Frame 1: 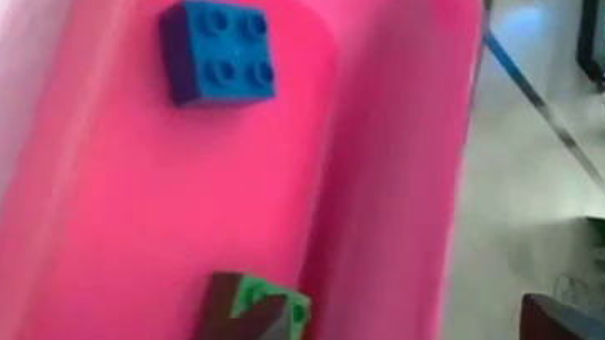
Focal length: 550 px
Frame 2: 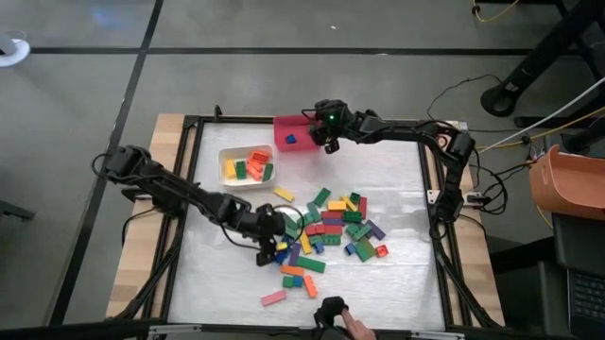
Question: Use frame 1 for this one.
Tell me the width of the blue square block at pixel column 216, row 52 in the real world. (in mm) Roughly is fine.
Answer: Roughly 37 mm.

